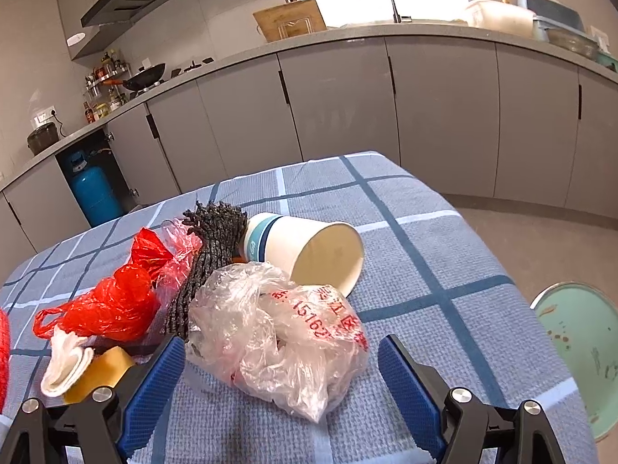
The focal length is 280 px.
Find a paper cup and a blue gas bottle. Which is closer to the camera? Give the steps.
Paper cup: pixel (319, 253), depth ~ 18.5 cm
Blue gas bottle: pixel (96, 197), depth ~ 154.2 cm
Depths: 18.5 < 154.2
Closer to the camera: paper cup
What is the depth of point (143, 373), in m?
0.081
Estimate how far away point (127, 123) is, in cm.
134.9
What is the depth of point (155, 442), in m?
0.145
